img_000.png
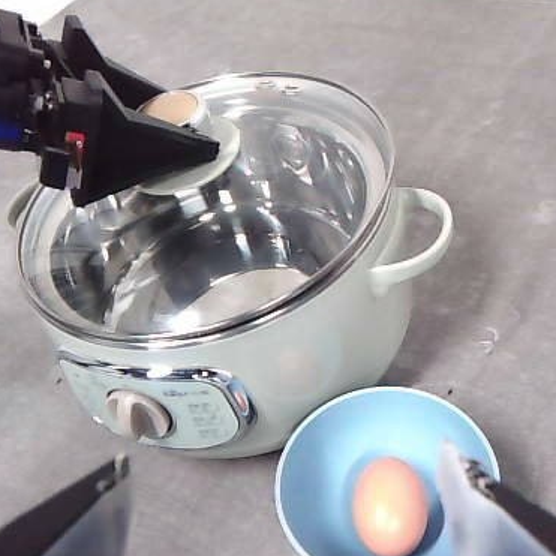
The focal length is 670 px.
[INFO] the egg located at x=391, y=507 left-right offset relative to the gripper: Right 5 cm
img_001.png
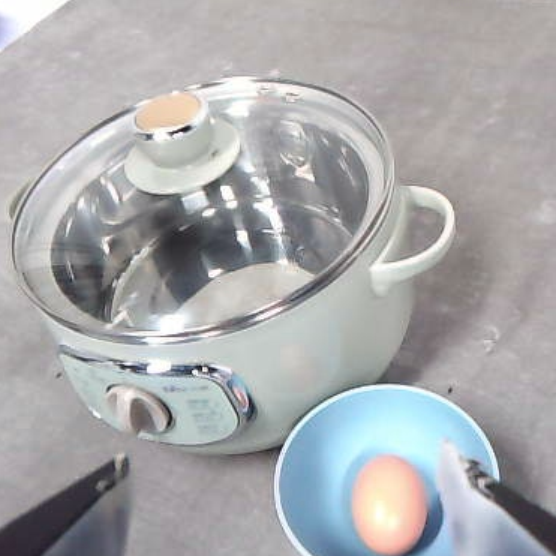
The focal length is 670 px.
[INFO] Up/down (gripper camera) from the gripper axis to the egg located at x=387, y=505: Down
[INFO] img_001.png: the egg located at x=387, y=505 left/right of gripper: Right
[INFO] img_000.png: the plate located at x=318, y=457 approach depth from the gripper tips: 23 cm
